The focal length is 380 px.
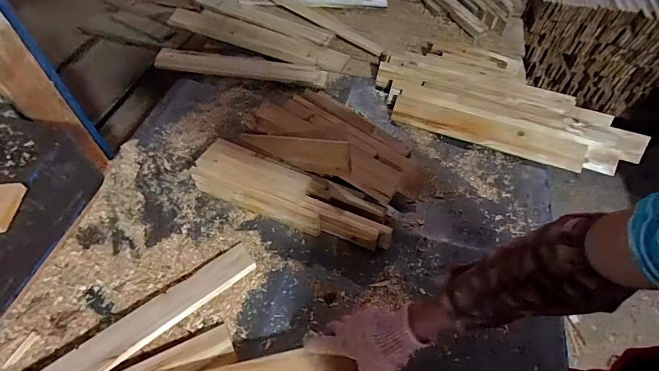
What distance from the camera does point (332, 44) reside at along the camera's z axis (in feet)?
3.70

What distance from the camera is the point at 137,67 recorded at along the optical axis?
1.97 meters

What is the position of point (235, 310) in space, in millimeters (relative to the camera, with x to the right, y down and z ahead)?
(-167, 224, 688)

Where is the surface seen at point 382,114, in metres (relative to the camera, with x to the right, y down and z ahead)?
(0.140, -0.189, 0.996)

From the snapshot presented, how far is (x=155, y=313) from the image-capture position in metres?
0.65

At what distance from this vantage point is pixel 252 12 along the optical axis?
1197 millimetres

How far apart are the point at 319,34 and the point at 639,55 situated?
3.951ft

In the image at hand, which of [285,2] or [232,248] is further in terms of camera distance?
[285,2]

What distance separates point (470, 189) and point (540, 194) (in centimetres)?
15.7

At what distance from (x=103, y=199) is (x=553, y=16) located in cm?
153.3

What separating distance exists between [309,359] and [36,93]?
66.4cm

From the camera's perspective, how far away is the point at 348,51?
3.699 ft

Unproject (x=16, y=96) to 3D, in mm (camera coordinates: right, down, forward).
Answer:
(-531, -151, 659)

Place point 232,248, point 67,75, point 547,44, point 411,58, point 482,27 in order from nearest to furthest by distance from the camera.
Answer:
point 232,248 → point 411,58 → point 482,27 → point 547,44 → point 67,75

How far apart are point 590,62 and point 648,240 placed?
1.50 metres

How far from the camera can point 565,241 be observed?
0.37 metres

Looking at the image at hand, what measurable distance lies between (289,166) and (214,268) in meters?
0.25

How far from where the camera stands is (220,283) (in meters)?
0.69

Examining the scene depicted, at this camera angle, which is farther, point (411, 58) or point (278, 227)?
point (411, 58)

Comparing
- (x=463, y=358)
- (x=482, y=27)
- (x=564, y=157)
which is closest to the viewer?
(x=463, y=358)

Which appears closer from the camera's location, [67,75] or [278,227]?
[278,227]

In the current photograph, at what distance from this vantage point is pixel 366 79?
1.07 m

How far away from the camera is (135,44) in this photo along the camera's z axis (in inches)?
77.99
